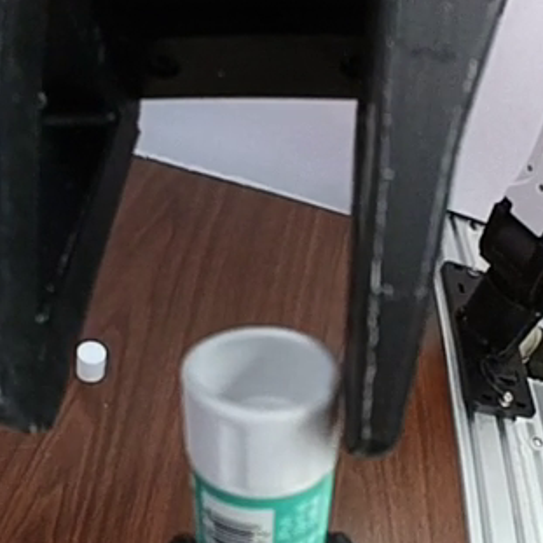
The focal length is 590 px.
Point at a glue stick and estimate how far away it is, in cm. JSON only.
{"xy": [259, 384], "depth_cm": 6.7}
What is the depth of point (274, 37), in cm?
10.3
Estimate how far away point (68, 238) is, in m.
0.086
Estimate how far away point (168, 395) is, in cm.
39.8
